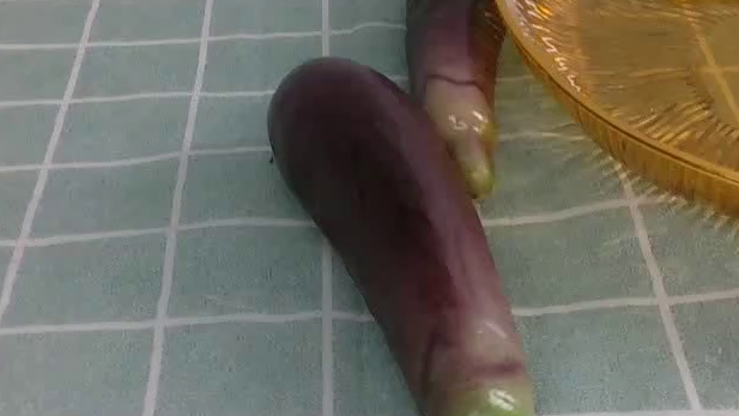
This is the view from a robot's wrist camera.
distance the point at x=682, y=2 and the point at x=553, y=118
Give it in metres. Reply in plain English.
~0.089 metres
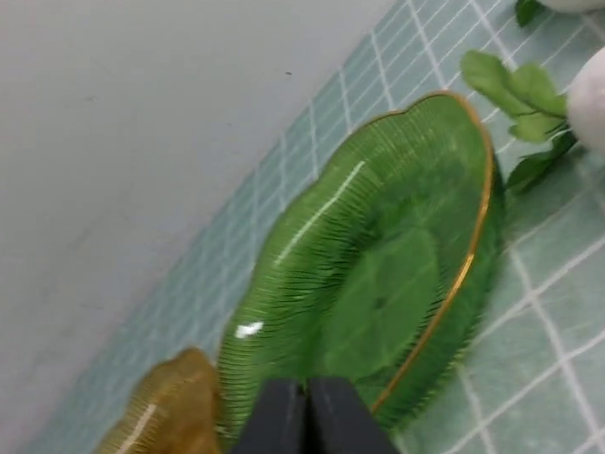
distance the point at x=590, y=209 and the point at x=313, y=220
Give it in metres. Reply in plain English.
~0.220 metres
